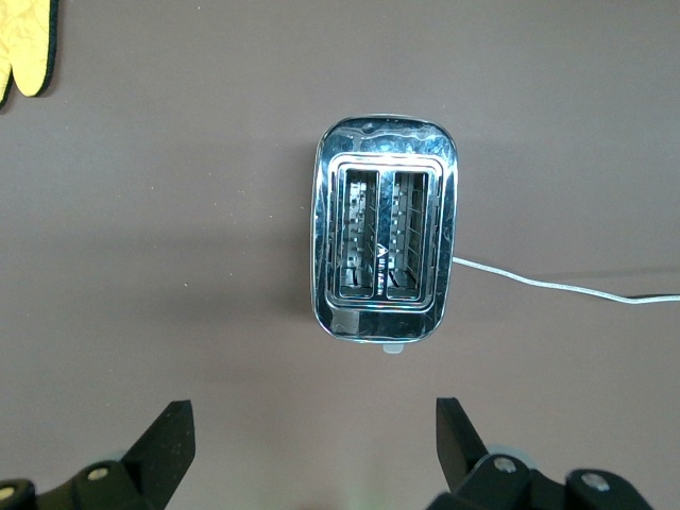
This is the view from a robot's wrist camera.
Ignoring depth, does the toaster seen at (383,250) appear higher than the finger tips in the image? yes
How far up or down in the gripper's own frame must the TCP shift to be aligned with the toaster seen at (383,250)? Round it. up 3 cm
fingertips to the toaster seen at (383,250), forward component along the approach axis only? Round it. 29 cm
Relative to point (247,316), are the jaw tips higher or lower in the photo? lower
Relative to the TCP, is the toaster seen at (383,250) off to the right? yes
